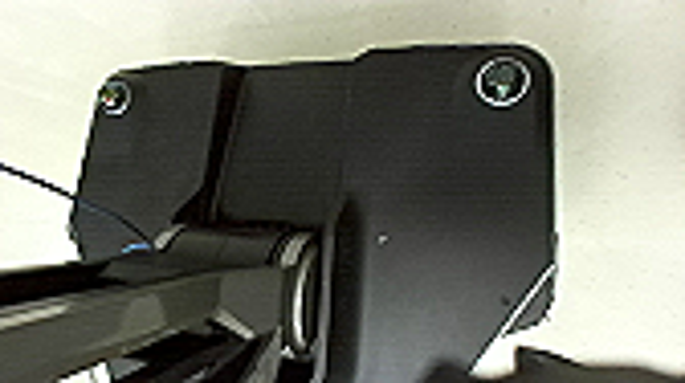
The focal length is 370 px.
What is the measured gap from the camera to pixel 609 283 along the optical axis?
0.596 m

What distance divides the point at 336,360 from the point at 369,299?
0.070m

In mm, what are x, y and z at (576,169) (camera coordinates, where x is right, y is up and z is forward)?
(397, 37, 624)

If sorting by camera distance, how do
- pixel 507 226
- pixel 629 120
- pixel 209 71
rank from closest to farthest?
pixel 507 226 < pixel 209 71 < pixel 629 120

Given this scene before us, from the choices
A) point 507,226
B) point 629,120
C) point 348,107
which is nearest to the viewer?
point 507,226

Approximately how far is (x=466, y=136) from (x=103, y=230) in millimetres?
507

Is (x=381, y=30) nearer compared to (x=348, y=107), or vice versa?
(x=348, y=107)

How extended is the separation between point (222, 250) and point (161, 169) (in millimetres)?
219

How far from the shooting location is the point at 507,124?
0.401 metres

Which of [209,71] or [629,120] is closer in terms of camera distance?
[209,71]

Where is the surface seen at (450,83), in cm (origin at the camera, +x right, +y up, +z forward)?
(12.4, 12.3, 42.1)

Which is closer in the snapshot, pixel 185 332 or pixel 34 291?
pixel 34 291

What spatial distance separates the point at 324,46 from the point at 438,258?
1.817ft

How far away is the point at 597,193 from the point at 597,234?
6.8 cm

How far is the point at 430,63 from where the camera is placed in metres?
0.430

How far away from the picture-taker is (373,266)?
401mm

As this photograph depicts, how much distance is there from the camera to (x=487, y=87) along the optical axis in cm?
40.4

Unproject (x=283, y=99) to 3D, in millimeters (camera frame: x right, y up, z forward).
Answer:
(-84, 130, 527)

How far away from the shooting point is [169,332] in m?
0.220

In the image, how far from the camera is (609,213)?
0.605 metres

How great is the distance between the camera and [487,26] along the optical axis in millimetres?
686

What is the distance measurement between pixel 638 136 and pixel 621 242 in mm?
177

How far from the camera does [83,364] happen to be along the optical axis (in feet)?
0.613
